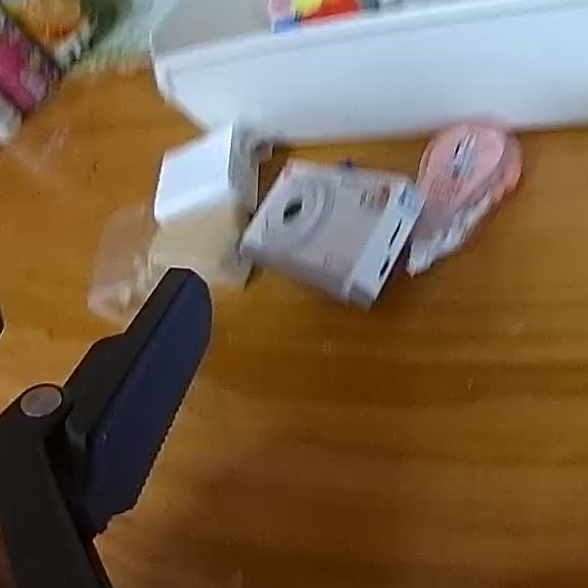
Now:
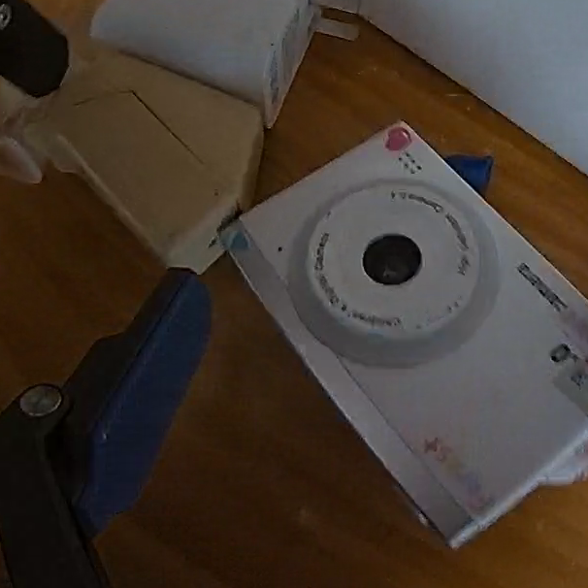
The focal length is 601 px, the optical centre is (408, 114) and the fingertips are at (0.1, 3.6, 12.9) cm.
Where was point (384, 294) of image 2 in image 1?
[293, 224]
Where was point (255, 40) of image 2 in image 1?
[218, 179]
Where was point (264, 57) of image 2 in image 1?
[224, 183]
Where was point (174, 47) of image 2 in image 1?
[188, 206]
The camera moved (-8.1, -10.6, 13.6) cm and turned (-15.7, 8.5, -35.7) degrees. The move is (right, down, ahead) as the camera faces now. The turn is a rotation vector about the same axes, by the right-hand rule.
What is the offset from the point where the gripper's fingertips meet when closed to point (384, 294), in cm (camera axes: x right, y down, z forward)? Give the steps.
Match in image 1: (293, 224)
Lens distortion: small
Without the rotation = (293, 224) rotated by (15.7, -8.5, 35.7) degrees = (207, -51)
Parallax in y = -51 - 294 = -345 px
Pixels from centre = -51 - 114 = -165 px
Depth = (focal length * move down - pixels from centre * move ahead) / parallax = (601 * (-10.6) - (-165) * 13.6) / (-345) = (-6370.6 - (-2244)) / (-345) = -4126.6 / (-345) = 12.0 cm
Right of the camera = (x - centre x) * depth / focal length = (384 - 408) * 12.0 / 601 = -0.5 cm
Down from the camera = (y - centre y) * depth / focal length = (294 - 114) * 12.0 / 601 = 3.6 cm
From the fingertips = (right, down, depth) - fingertips = (-0.5, 3.6, 12.0) - (0.1, 3.6, 12.9) = (-0.6, 0.0, -0.9) cm
Between the fingers? yes
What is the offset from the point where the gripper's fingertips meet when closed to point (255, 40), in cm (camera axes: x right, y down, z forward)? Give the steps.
Match in image 1: (218, 179)
Lens distortion: small
Without the rotation = (218, 179) rotated by (15.7, -8.5, 35.7) degrees = (161, -143)
Parallax in y = -143 - 40 = -183 px
Pixels from centre = -143 - 114 = -257 px
Depth = (focal length * move down - pixels from centre * move ahead) / parallax = (601 * (-10.6) - (-257) * 13.6) / (-183) = (-6370.6 - (-3495.2)) / (-183) = -2875.4 / (-183) = 15.7 cm
Right of the camera = (x - centre x) * depth / focal length = (255 - 408) * 15.7 / 601 = -4.0 cm
Down from the camera = (y - centre y) * depth / focal length = (40 - 114) * 15.7 / 601 = -1.9 cm
From the fingertips = (right, down, depth) - fingertips = (-4.0, -1.9, 15.7) - (0.1, 3.6, 12.9) = (-4.1, -5.5, 2.8) cm
Between the fingers? no
